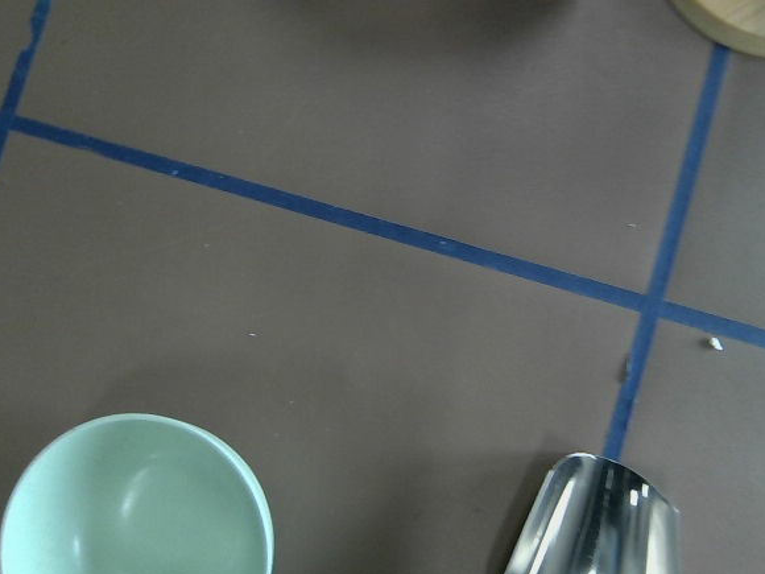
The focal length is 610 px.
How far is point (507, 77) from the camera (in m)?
0.359
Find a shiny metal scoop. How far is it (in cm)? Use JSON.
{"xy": [592, 568], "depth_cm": 31.9}
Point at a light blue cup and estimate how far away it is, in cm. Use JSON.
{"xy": [136, 531], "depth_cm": 34.6}
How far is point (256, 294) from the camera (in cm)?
35.6
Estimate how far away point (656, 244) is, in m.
0.349
